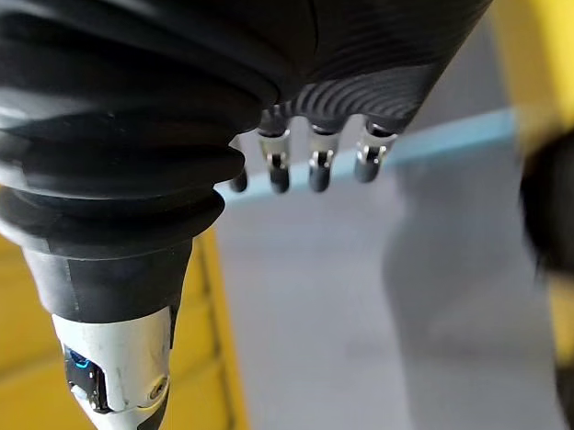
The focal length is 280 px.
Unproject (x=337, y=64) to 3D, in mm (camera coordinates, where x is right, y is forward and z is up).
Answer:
(12, 69, 36)

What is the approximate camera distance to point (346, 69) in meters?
0.071

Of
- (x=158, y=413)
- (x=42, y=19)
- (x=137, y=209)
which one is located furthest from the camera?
(x=158, y=413)

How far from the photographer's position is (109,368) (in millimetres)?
68

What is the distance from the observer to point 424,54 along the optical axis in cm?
6.9

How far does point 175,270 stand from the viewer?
0.071 m

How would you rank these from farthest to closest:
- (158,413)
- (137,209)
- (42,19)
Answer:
1. (158,413)
2. (137,209)
3. (42,19)

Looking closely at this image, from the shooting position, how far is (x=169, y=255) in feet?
0.218

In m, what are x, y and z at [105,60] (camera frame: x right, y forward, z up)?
(-0.027, 0.041, 0.023)

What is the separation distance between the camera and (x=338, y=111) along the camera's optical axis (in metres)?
0.090

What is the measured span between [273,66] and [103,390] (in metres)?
0.089

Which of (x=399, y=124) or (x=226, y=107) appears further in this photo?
(x=399, y=124)

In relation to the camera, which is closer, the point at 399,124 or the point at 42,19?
the point at 42,19

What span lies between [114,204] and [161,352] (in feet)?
0.161

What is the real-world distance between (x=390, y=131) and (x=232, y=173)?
0.259ft

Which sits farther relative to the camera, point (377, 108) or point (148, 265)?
point (377, 108)

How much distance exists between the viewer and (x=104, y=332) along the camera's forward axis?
2.57 inches

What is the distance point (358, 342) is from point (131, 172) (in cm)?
56.2

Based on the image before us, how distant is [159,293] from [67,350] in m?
0.028

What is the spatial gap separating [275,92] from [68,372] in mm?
89

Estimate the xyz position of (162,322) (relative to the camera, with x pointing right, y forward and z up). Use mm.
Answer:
(-35, 76, -30)

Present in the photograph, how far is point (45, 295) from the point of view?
0.061 metres

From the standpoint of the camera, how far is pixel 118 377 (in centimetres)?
7.0
